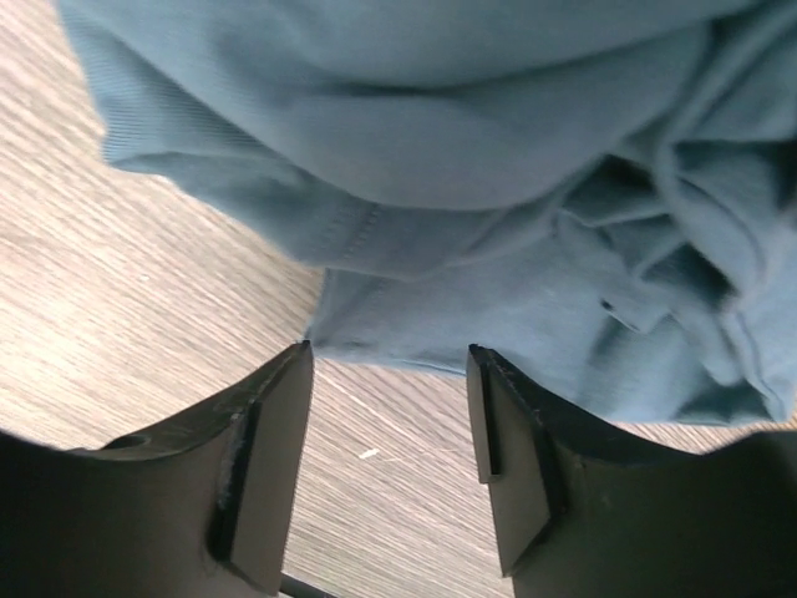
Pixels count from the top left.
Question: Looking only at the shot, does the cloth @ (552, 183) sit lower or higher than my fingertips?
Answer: higher

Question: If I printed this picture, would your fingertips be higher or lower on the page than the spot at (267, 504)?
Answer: higher

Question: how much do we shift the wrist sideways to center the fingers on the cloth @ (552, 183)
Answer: right by 2.9 centimetres

